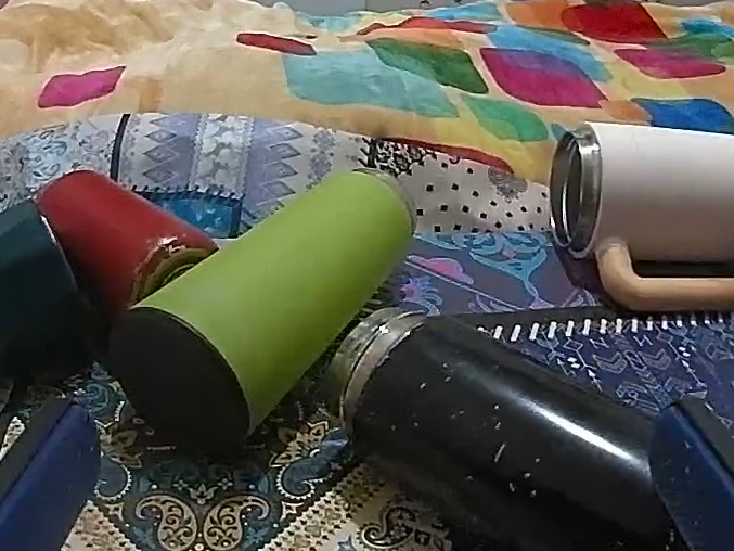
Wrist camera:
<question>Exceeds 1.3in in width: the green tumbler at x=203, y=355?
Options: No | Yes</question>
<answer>Yes</answer>
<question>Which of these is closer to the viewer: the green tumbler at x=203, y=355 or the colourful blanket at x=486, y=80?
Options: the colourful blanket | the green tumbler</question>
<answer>the green tumbler</answer>
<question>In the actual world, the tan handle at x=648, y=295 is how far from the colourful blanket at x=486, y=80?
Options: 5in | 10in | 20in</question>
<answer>20in</answer>
